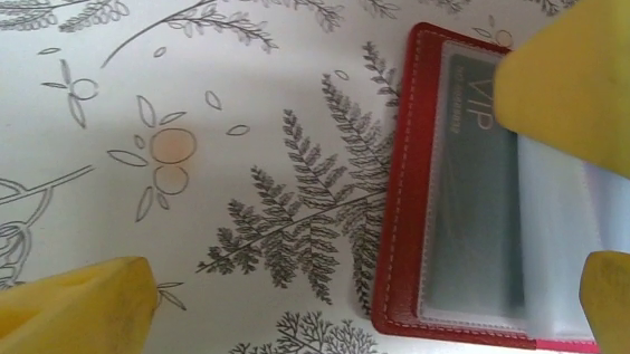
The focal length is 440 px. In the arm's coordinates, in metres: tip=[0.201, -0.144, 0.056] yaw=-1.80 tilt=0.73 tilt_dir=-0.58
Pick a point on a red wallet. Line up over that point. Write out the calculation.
Red wallet: at (395, 298)
Spot straight below the gripper: (326, 256)
Offset right in the image ≈ 0.021 m
Offset up in the image ≈ -0.012 m
Image right, in the arm's axes = (cos(yaw), sin(yaw)) = (cos(-1.80), sin(-1.80)) = (-0.227, -0.974)
Image up, in the arm's axes = (-sin(yaw), cos(yaw)) = (0.974, -0.227)
Move = offset right × image right + offset up × image up = 0.021 × (-0.227, -0.974) + (-0.012) × (0.974, -0.227) = (-0.016, -0.018) m
Goal = tip + move = (0.201, -0.144) + (-0.016, -0.018) = (0.185, -0.162) m
Length of the move = √((-0.016)² + (-0.018)²) = 0.024 m
Already lined up (within 0.02 m)? 0.024 ≥ 0.02, so no
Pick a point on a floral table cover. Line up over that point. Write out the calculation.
Floral table cover: at (212, 5)
Spot straight below the gripper: (326, 256)
Offset right in the image ≈ -0.038 m
Offset up in the image ≈ 0.081 m
Image right, in the arm's axes = (cos(yaw), sin(yaw)) = (cos(-1.80), sin(-1.80)) = (-0.227, -0.974)
Image up, in the arm's axes = (-sin(yaw), cos(yaw)) = (0.974, -0.227)
Move = offset right × image right + offset up × image up = -0.038 × (-0.227, -0.974) + 0.081 × (0.974, -0.227) = (0.088, 0.019) m
Goal = tip + move = (0.201, -0.144) + (0.088, 0.019) = (0.289, -0.125) m
Length of the move = √(0.088² + 0.019²) = 0.090 m
Already lined up (within 0.02 m)? 0.090 ≥ 0.02, so no
